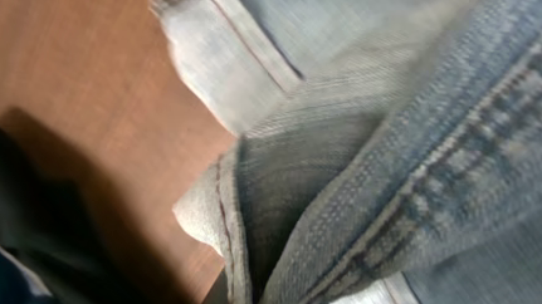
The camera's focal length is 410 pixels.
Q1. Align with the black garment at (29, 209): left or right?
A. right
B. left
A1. B

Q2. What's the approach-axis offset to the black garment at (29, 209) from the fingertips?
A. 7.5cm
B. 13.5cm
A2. A

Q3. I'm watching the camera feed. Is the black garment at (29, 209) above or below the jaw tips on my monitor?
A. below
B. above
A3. B

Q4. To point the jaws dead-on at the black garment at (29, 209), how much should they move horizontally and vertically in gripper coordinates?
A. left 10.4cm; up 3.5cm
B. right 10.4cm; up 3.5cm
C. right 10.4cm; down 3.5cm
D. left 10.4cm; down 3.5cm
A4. D

